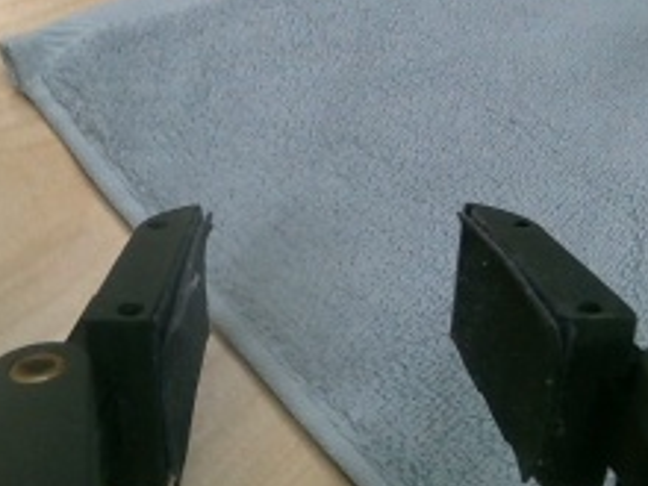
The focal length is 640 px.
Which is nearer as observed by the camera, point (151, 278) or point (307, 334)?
point (151, 278)

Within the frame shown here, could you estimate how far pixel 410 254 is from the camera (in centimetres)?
16.8

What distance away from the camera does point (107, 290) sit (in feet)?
0.250

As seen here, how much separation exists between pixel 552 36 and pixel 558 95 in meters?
0.033

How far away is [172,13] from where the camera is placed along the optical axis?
0.612ft

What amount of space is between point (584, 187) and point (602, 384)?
13.8 centimetres

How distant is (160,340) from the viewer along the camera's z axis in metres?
0.072

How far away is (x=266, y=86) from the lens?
18.3cm

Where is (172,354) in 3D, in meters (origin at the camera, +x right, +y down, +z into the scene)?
(-0.018, 0.014, 0.077)

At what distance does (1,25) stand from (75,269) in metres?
0.078

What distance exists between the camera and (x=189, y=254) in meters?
0.089

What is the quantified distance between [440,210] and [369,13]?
8.0 cm

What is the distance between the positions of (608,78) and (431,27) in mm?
68

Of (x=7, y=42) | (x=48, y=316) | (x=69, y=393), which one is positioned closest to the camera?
(x=69, y=393)

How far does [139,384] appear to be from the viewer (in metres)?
0.071

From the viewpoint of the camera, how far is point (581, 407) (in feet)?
0.249

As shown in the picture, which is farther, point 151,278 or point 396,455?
point 396,455

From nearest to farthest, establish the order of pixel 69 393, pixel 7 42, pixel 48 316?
pixel 69 393
pixel 48 316
pixel 7 42

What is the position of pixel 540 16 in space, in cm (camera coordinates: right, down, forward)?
(8.2, -8.6, 24.6)

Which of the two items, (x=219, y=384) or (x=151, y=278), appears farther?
(x=219, y=384)

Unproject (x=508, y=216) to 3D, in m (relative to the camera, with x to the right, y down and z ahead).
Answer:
(0.028, -0.004, 0.099)

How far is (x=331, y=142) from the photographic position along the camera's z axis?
180 mm

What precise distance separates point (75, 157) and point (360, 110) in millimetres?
83
